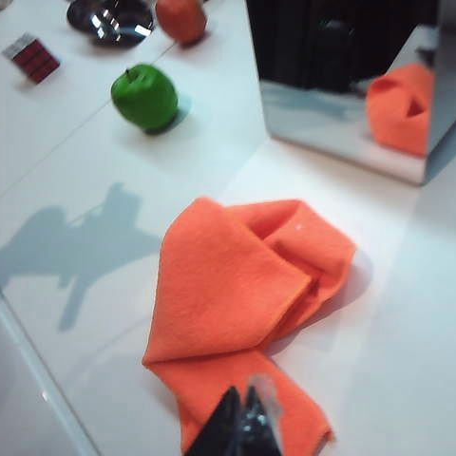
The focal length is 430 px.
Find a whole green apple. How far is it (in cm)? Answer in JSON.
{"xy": [144, 98], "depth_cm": 53.6}
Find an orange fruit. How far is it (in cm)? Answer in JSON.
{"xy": [181, 17], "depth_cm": 63.9}
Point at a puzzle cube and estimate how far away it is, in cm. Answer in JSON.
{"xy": [35, 57], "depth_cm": 76.6}
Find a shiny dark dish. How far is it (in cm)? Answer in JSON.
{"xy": [111, 15], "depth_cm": 74.9}
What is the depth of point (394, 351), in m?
0.329
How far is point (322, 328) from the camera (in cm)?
35.7
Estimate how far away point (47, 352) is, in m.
0.437
